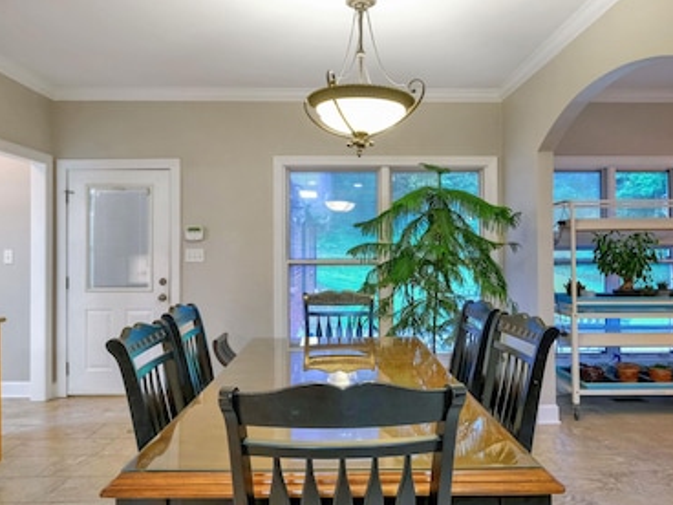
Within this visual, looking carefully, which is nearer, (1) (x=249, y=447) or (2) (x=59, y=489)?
(1) (x=249, y=447)

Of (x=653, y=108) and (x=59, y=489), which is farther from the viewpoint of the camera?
(x=653, y=108)

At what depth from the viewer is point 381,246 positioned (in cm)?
391

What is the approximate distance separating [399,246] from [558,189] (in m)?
2.01

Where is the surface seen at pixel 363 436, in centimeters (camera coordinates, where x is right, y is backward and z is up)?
(7, -138, -48)

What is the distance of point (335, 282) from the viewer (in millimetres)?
4558

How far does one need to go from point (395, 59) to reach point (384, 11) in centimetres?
77

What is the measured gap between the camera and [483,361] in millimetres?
2074

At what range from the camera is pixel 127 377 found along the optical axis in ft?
4.95

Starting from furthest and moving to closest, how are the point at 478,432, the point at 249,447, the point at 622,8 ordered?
the point at 622,8 > the point at 478,432 > the point at 249,447

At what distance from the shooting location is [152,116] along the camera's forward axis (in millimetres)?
4429

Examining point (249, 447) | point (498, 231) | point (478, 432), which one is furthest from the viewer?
point (498, 231)

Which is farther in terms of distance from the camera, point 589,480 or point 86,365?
point 86,365

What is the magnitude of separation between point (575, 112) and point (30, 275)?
4.33 meters

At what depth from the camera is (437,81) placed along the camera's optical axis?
419cm

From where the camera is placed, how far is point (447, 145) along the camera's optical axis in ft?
14.6

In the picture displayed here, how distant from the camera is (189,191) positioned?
4.41m

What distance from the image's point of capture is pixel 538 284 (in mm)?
3724

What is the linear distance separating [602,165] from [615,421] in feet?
7.23

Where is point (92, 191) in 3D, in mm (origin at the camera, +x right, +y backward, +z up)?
(-2041, -4459, 513)

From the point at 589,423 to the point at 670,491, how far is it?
1135 millimetres

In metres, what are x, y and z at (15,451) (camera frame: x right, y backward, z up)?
(-2.00, -3.31, -1.24)

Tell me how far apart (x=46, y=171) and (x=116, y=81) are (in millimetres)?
930
